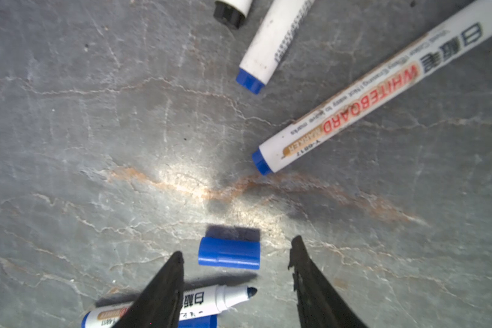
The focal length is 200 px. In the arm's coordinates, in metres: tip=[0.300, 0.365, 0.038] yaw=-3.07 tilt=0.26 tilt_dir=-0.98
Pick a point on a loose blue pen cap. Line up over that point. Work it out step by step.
Loose blue pen cap: pixel (229, 253)
Going straight down, the gripper lands at: (242, 228)
Error right in the picture ≈ -0.007 m
Error up in the picture ≈ -0.009 m
Picture right, in the arm's axes = (cos(yaw), sin(yaw)) = (cos(-3.07), sin(-3.07)) = (-0.997, -0.072)
Picture up, in the arm's axes = (-sin(yaw), cos(yaw)) = (0.072, -0.997)
Move = error right × picture right + error up × picture up = -0.007 × (-0.997, -0.072) + (-0.009) × (0.072, -0.997) = (0.006, 0.009) m
Goal = tip + move = (0.300, 0.365) + (0.006, 0.009) = (0.306, 0.374) m
Distance to move = √(0.006² + 0.009²) = 0.011 m
Lined up to begin with (within 0.02 m)? 0.011 < 0.02, so yes
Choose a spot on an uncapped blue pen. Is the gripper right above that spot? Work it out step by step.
Uncapped blue pen: pixel (212, 301)
Going straight down, the gripper lands at: (242, 228)
Error right in the picture ≈ -0.017 m
Error up in the picture ≈ -0.043 m
Picture right, in the arm's axes = (cos(yaw), sin(yaw)) = (cos(-3.07), sin(-3.07)) = (-0.997, -0.072)
Picture up, in the arm's axes = (-sin(yaw), cos(yaw)) = (0.072, -0.997)
Move = error right × picture right + error up × picture up = -0.017 × (-0.997, -0.072) + (-0.043) × (0.072, -0.997) = (0.014, 0.044) m
Goal = tip + move = (0.300, 0.365) + (0.014, 0.044) = (0.314, 0.409) m
Distance to move = √(0.014² + 0.044²) = 0.046 m
Lined up (within 0.02 m)? 0.046 ≥ 0.02, so no
